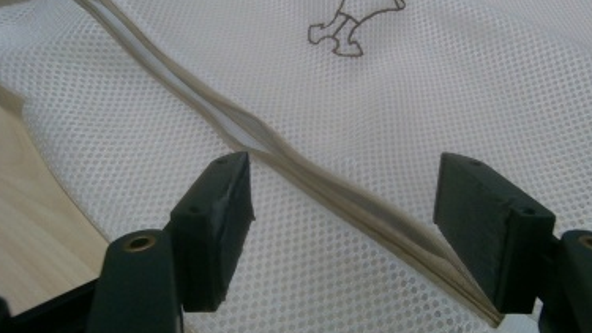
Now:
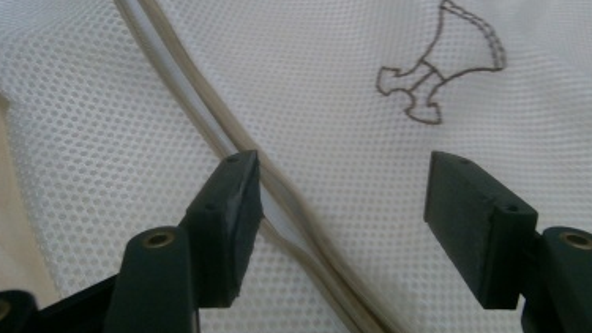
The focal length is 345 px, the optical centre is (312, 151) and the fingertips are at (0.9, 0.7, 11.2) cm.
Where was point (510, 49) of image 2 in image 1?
out of view
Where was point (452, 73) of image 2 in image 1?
[363, 16]
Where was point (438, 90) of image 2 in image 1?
[354, 31]
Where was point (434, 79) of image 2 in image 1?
[350, 24]
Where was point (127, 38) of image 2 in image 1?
[105, 36]
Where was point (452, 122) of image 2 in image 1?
[372, 52]
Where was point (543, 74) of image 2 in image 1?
[435, 5]
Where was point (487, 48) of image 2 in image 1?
out of view
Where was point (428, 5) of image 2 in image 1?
out of view
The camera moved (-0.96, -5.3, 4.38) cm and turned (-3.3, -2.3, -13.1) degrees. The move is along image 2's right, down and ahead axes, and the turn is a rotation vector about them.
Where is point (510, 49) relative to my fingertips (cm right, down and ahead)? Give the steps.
In image 1: out of view, so can't triangulate
Depth ≈ 19.8 cm
Right of the camera = (x − centre x) × depth / focal length = (510 − 312) × 19.8 / 345 = 11.4 cm
Down from the camera = (y − centre y) × depth / focal length = (49 − 151) × 19.8 / 345 = -5.9 cm
From the fingertips = (right, down, depth) − fingertips = (11.4, -5.9, 19.8) − (0.9, 0.7, 11.2) = (10.5, -6.6, 8.6) cm
Would the fingertips close on that exact spot? no
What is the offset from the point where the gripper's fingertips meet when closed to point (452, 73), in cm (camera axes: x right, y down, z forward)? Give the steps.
In image 1: (363, 16)
Lens distortion: small
Without the rotation = (363, 16) rotated by (3.3, 2.3, 13.1) degrees = (411, 9)
Shift in y = 9 − 73 = -64 px
Pixels from centre = 9 − 151 = -142 px
Depth = (focal length × move down − pixels from centre × move ahead) / shift = (345 × (-5.3) − (-142) × 4.38) / (-64) = (-1828.5 − (-621.96)) / (-64) = -1206.54 / (-64) = 18.9 cm
Right of the camera = (x − centre x) × depth / focal length = (452 − 312) × 18.9 / 345 = 7.7 cm
Down from the camera = (y − centre y) × depth / focal length = (73 − 151) × 18.9 / 345 = -4.3 cm
From the fingertips = (right, down, depth) − fingertips = (7.7, -4.3, 18.9) − (0.9, 0.7, 11.2) = (6.8, -5.0, 7.7) cm
Would the fingertips close on that exact spot? no
